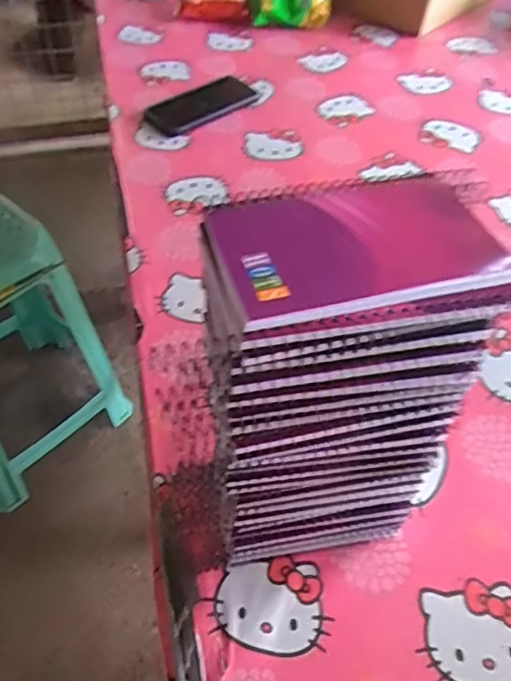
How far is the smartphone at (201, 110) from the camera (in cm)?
84.2
